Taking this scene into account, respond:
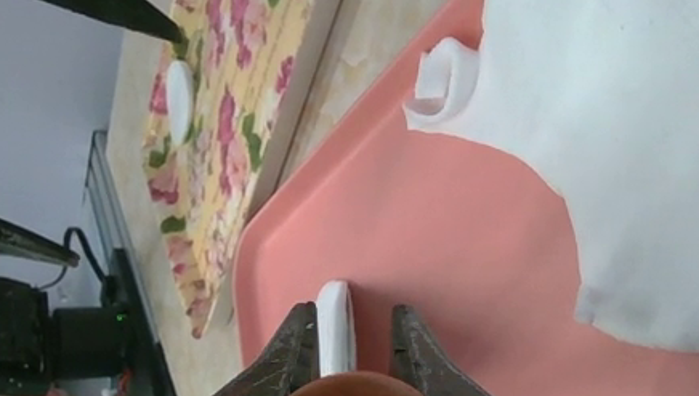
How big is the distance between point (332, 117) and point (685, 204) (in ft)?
0.639

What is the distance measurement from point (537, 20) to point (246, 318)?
24.5 centimetres

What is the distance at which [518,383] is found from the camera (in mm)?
205

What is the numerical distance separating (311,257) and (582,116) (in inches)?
6.90

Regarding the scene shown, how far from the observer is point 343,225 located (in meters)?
0.302

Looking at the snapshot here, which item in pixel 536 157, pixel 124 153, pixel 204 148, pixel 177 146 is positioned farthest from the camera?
pixel 124 153

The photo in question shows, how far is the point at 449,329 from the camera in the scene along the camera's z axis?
0.770ft

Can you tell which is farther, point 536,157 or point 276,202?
point 276,202

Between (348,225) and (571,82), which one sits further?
(348,225)

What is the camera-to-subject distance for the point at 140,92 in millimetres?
659

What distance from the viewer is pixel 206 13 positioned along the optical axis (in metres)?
0.475

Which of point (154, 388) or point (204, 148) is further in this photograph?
point (154, 388)

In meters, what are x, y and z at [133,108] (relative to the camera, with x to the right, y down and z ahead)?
(-0.205, -0.085, 0.674)

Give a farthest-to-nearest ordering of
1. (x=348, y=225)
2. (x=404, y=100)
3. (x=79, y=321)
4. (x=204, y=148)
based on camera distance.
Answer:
1. (x=79, y=321)
2. (x=204, y=148)
3. (x=348, y=225)
4. (x=404, y=100)

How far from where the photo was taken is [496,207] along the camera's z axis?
0.218 m

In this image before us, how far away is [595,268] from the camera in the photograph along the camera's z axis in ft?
0.567

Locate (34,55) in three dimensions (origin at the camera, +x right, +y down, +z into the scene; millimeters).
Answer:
(-339, -153, 765)

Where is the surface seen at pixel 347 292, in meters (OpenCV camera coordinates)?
(-0.001, 0.040, 0.290)

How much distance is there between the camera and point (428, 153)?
0.822 ft

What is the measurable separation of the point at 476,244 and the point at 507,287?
2.0cm

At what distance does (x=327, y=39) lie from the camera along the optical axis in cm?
32.8

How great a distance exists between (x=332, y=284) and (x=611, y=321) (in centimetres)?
14.8

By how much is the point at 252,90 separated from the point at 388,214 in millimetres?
158
